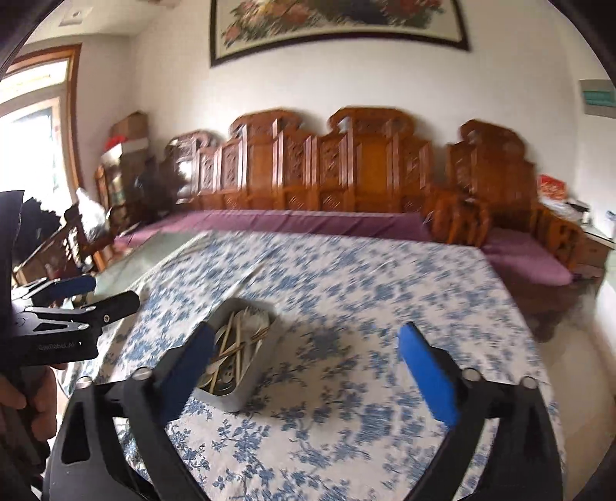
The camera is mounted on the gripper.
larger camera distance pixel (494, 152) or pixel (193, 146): Pixel (193, 146)
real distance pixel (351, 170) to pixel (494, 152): 0.95 m
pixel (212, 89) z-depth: 1.35 m
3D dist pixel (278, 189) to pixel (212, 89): 1.01 m
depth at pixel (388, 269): 0.60 m
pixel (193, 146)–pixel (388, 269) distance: 1.73 m
